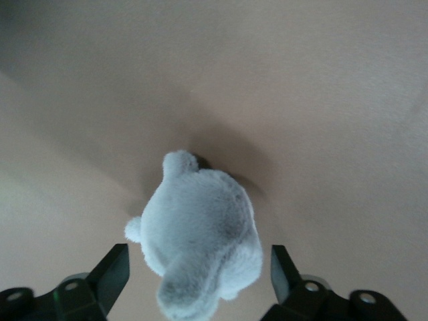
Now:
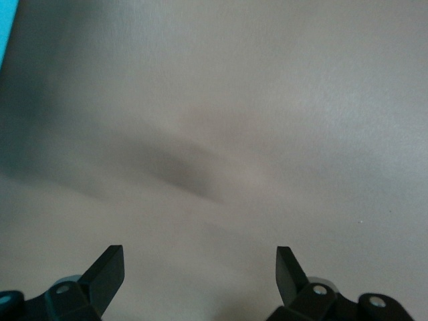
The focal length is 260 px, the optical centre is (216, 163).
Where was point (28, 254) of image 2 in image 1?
[41, 13]
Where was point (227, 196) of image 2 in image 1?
out of view
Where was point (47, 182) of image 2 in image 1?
out of view
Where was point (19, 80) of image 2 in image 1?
out of view
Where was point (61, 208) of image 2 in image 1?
out of view
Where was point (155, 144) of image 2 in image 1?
out of view
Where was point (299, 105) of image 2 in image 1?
out of view
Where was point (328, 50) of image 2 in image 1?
out of view
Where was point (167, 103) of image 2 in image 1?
out of view
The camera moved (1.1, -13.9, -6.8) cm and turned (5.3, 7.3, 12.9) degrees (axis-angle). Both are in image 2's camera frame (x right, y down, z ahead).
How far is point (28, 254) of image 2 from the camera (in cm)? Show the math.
Same point in image 1: (41, 13)
Lens distortion: small
Without the rotation = (41, 13) rotated by (-5.3, -7.3, -12.9) degrees = (-32, 78)
Shift in y = 78 − 254 = -176 px
Pixels from centre = 78 − 163 = -85 px
Depth = (focal length × move down − pixels from centre × move ahead) / shift = (260 × (-13.9) − (-85) × (-6.8)) / (-176) = (-3614 − 578) / (-176) = -4192 / (-176) = 23.8 cm
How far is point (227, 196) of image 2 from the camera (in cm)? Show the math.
Same point in image 1: out of view, so can't triangulate
Estimated depth ≈ 21.3 cm
